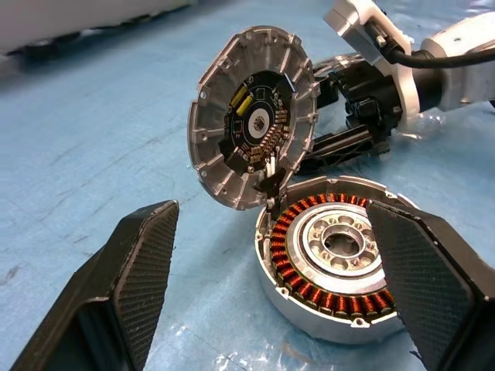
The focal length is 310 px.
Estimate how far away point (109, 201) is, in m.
0.230
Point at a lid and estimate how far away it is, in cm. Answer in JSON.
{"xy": [253, 111], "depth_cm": 14.8}
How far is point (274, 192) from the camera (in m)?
0.172
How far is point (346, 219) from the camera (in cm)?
16.8
